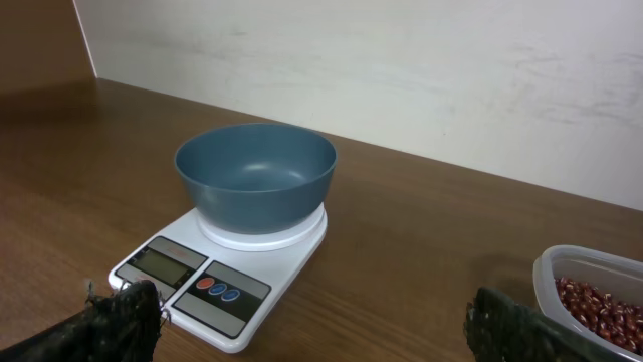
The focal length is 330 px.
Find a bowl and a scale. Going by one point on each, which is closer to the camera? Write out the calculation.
Bowl: at (255, 167), depth ~ 42.4 cm
Scale: at (222, 273), depth ~ 30.4 cm
Compare the depths: 30.4 < 42.4
Closer to the camera: scale
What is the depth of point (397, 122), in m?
0.614
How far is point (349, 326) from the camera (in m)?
0.288
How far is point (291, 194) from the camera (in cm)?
29.0
